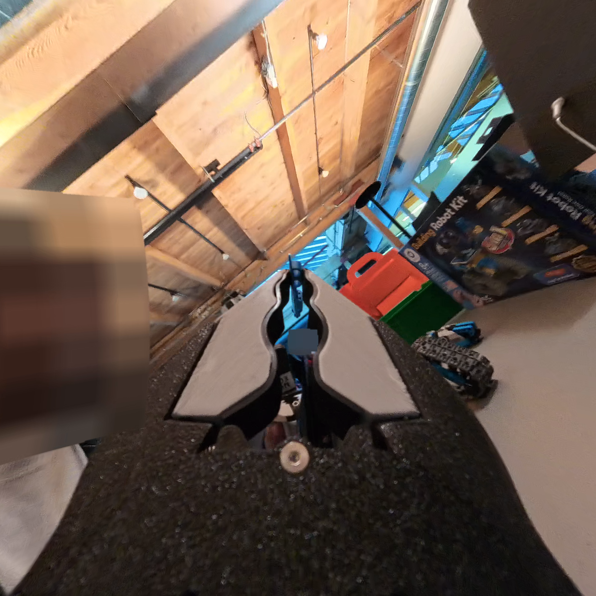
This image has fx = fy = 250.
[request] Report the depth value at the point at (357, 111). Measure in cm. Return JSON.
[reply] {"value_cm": 385.0}
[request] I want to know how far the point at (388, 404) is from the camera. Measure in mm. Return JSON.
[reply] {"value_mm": 66}
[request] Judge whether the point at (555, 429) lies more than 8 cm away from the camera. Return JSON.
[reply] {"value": true}
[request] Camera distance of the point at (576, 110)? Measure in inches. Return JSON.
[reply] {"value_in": 10.3}
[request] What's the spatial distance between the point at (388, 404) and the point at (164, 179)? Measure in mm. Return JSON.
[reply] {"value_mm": 3545}
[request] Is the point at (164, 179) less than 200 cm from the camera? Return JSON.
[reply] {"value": false}
